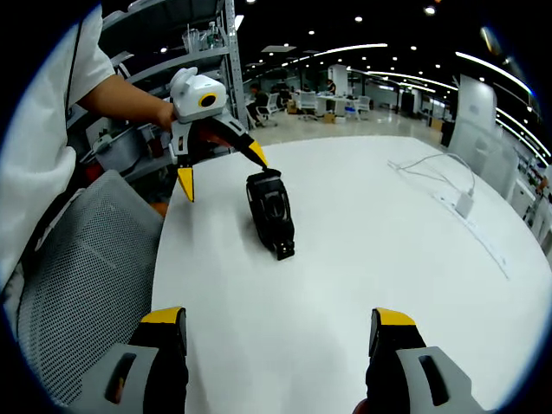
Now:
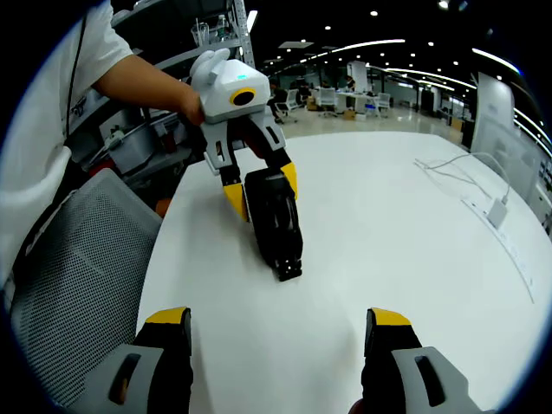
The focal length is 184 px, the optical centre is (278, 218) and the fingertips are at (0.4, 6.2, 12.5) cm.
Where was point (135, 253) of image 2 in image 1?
[141, 248]
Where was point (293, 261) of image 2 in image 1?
[286, 244]
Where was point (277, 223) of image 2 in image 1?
[276, 212]
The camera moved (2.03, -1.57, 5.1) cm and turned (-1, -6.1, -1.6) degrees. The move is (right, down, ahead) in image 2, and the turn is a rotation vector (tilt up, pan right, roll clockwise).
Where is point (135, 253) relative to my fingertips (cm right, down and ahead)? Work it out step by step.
Same point in image 1: (141, 248)
Lens distortion: too large to triangulate
Estimated depth: about 23.5 cm
Right of the camera: about -23.9 cm
Down from the camera: about 5.7 cm
Offset = (right, down, depth) - fingertips = (-23.9, 5.7, 23.5) - (0.4, 6.2, 12.5) = (-24.3, -0.5, 11.0) cm
Would the fingertips close on that exact spot? no
